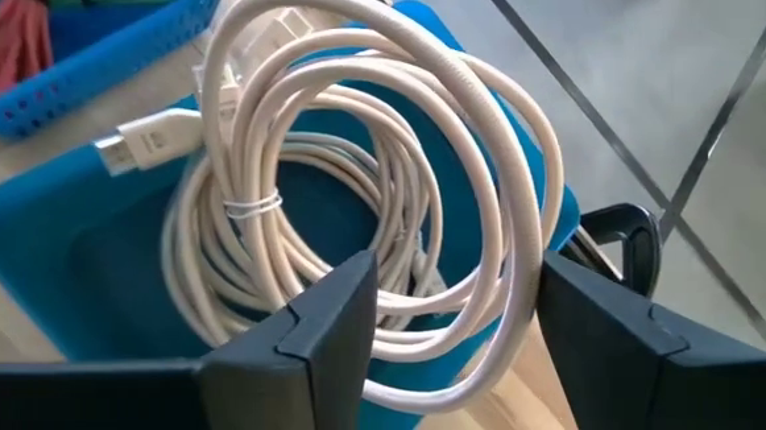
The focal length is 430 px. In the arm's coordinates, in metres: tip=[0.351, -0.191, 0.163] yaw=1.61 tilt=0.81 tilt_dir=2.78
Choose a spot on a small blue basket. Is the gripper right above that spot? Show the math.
Small blue basket: pixel (112, 38)
Where the gripper would land: (330, 317)
Gap right in the image ≈ -0.126 m
Gap up in the image ≈ 0.117 m
Image right, in the arm's axes = (cos(yaw), sin(yaw)) = (cos(1.61), sin(1.61)) = (-0.039, 0.999)
Image up, in the arm's axes = (-sin(yaw), cos(yaw)) = (-0.999, -0.039)
Move = gap right × image right + gap up × image up = -0.126 × (-0.039, 0.999) + 0.117 × (-0.999, -0.039) = (-0.112, -0.130) m
Target = tip + move = (0.351, -0.191) + (-0.112, -0.130) = (0.239, -0.321) m
Distance to move = √((-0.112)² + (-0.130)²) = 0.172 m
Lined up (within 0.02 m)? 0.172 ≥ 0.02, so no
